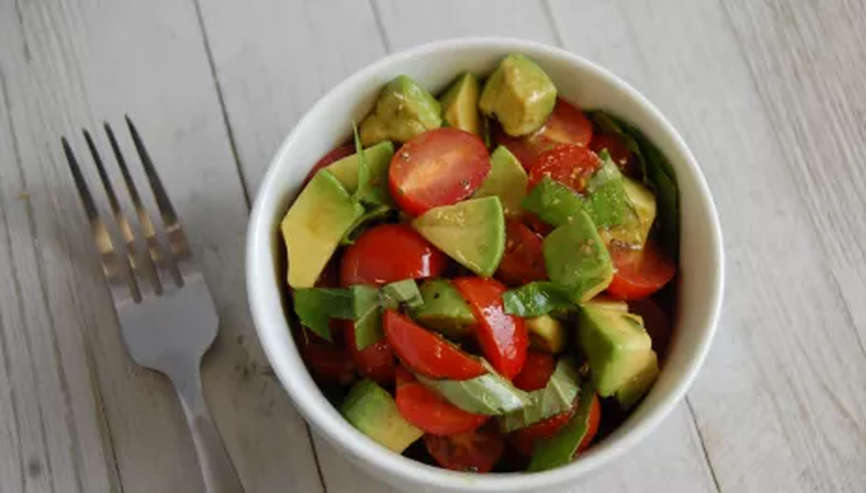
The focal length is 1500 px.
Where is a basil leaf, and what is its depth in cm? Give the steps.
Location: (652, 176)
Opposite edges: (600, 111), (678, 256)
Span in the image = √((678 − 600)² + (256 − 111)²) = 165 px
Actual span ≈ 4.4 cm
Distance from the camera = focal length × actual span / span in the image = 1500 × 4.4 / 165 = 40.0 cm
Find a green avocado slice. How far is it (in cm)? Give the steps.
Location: (467, 232)
Opposite edges: (417, 217), (504, 245)
Span in the image = √((504 − 417)² + (245 − 217)²) = 91 px
Actual span ≈ 2.2 cm
Distance from the camera = focal length × actual span / span in the image = 1500 × 2.2 / 91 = 36.3 cm
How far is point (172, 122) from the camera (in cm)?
45.8
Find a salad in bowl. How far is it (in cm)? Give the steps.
Location: (486, 269)
Opposite edges: (430, 464), (545, 75)
Span in the image = √((545 − 430)² + (464 − 75)²) = 406 px
Actual span ≈ 10.1 cm
Distance from the camera = focal length × actual span / span in the image = 1500 × 10.1 / 406 = 37.3 cm
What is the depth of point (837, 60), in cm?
47.5
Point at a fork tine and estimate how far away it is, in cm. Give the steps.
Location: (146, 223)
Opposite edges: (105, 124), (170, 282)
Span in the image = √((170 − 105)² + (282 − 124)²) = 171 px
Actual span ≈ 4.9 cm
Distance from the camera = focal length × actual span / span in the image = 1500 × 4.9 / 171 = 43.0 cm
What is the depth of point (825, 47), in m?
0.477
